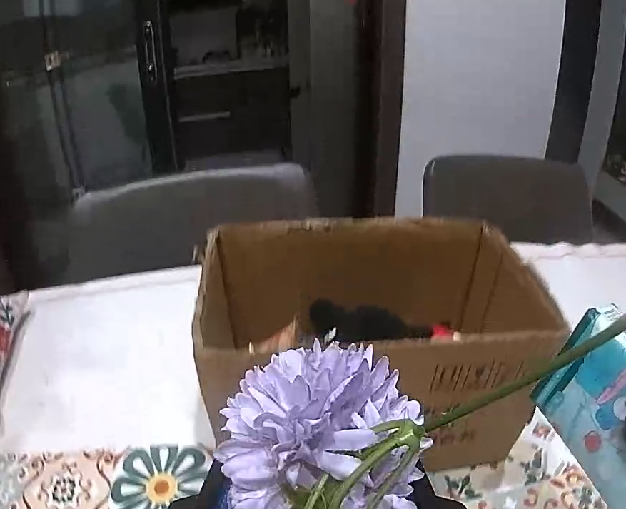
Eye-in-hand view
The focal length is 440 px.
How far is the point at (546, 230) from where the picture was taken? approximately 711 millimeters
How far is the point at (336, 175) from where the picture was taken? approximately 1699 millimeters
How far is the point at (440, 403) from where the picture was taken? approximately 259 millimeters
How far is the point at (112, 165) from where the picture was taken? approximately 1407 millimeters
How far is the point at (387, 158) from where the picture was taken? approximately 1424 millimeters
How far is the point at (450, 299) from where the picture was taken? approximately 398 millimeters
